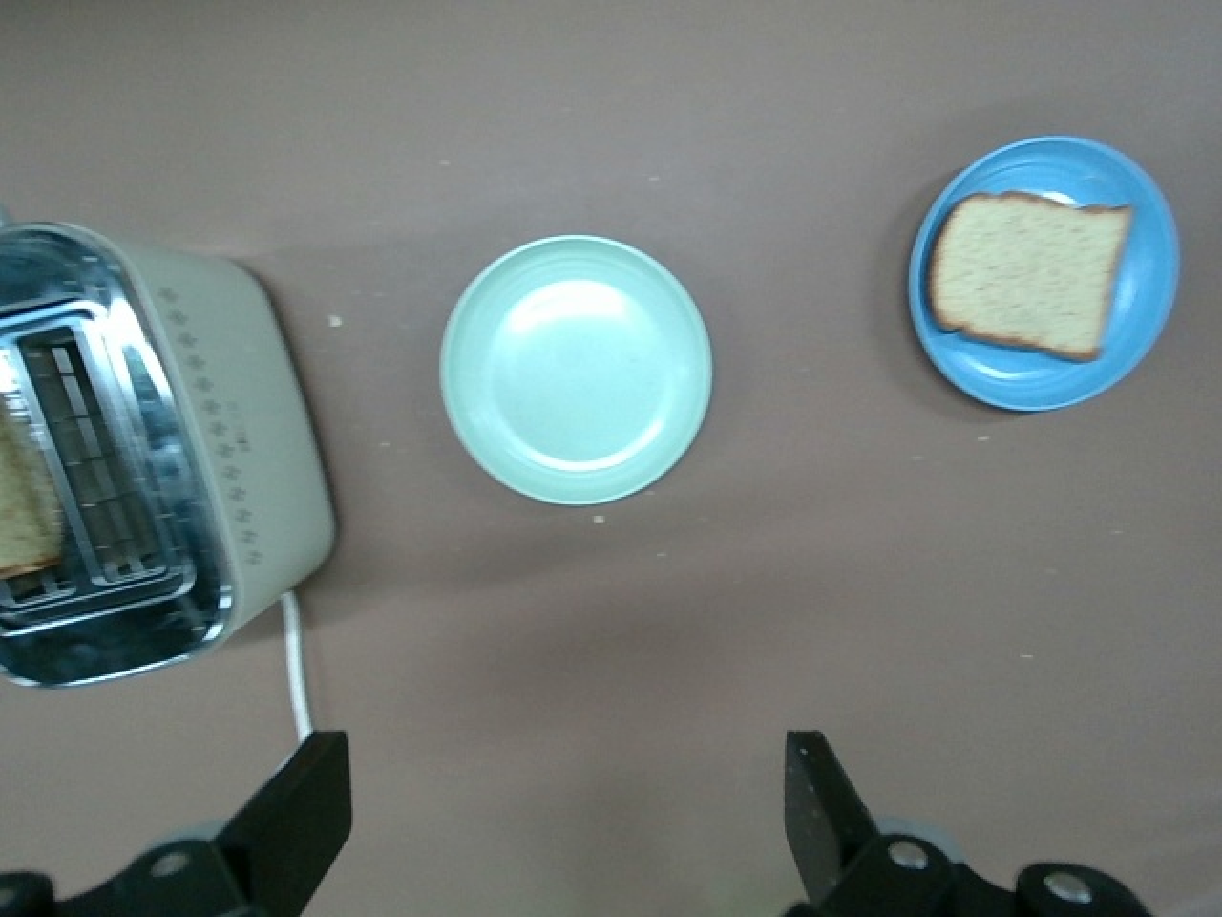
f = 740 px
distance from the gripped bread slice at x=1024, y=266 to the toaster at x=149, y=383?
58.3cm
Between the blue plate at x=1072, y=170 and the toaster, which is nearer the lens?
the toaster
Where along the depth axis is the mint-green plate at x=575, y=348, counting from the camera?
56.4cm
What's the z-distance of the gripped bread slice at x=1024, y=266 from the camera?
54.7cm
